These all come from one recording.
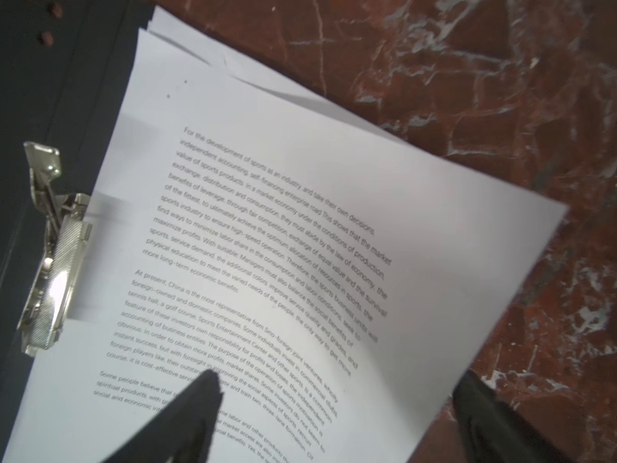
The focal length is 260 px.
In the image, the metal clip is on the left.
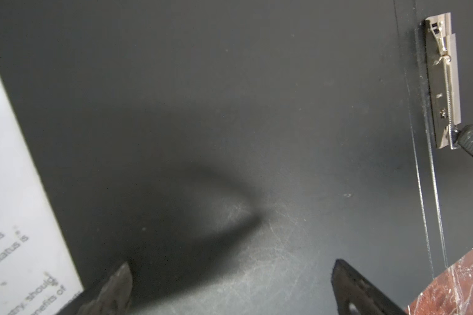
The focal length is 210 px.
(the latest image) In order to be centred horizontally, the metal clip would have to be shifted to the left.
